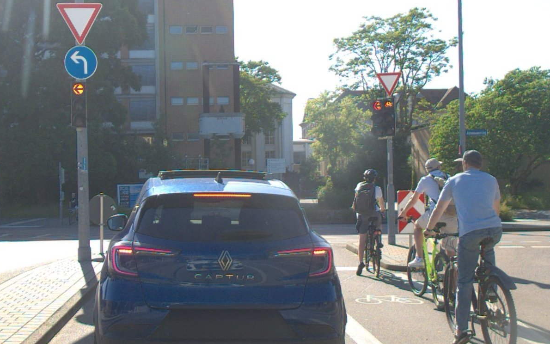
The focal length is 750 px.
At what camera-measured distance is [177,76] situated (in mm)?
79058

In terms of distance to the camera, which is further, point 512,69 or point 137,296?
point 512,69

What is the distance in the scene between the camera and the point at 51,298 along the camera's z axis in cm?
892

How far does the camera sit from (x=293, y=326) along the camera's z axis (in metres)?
4.85

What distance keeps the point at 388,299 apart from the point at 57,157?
4466 centimetres

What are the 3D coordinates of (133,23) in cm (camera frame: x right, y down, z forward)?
(-1060, -1061, 5548)

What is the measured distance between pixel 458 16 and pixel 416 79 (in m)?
41.9

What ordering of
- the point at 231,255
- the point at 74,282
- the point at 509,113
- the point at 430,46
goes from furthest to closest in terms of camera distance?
1. the point at 430,46
2. the point at 509,113
3. the point at 74,282
4. the point at 231,255

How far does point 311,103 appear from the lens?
79.9 meters

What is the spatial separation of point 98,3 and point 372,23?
185 ft

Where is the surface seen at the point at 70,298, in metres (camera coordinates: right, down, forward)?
(-2.51, 1.49, 9.01)

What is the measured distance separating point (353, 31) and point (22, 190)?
108 feet

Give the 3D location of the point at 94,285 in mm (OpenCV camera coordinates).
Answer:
(-2522, 1517, 10245)

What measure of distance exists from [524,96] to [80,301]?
4012 cm

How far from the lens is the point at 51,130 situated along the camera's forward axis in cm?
5138

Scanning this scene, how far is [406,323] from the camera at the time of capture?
835cm

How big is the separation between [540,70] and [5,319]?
4613cm

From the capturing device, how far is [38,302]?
870cm

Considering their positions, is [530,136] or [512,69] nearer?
[530,136]

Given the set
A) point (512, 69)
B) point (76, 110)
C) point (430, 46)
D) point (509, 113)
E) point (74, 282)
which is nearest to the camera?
point (74, 282)

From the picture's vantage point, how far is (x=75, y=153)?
60008 mm

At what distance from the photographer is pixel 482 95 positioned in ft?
151

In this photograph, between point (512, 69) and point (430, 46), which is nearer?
point (512, 69)
